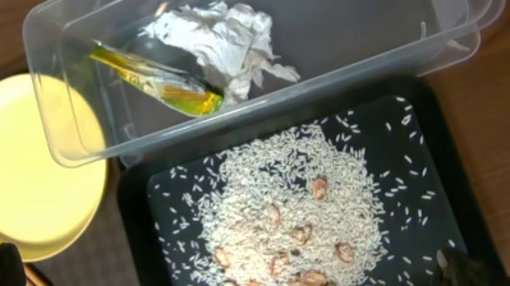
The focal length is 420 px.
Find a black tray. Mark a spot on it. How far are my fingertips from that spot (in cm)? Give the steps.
Where the fingertips would meet: pixel (221, 283), depth ≈ 9.5 cm
Black tray: pixel (398, 98), depth ≈ 34.3 cm
Forward = object depth - fingertip depth = 34.3 - 9.5 = 24.8 cm
Right of the fingertips ≈ 14.6 cm
Down from the fingertips ≈ -6.2 cm
Straight-line distance = √(forward² + right² + down²) = √(24.8² + 14.6² + (-6.2)²) = 29.4 cm
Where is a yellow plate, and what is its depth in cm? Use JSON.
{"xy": [26, 198], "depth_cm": 42.8}
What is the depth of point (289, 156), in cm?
36.2
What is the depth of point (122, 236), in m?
0.397
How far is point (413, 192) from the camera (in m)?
0.334
